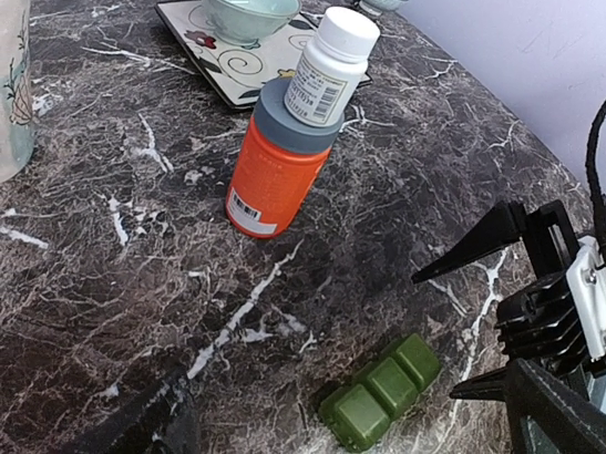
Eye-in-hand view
Scanning upward from the bottom edge of the image, which of the dark green pill-box strip or the white bottle at (330, 69) do you hit last? -> the white bottle
If a waterline drawn on the image rose steadily from its bottom edge, which of the dark green pill-box strip or the white bottle at (330, 69) would it reach last? -> the white bottle
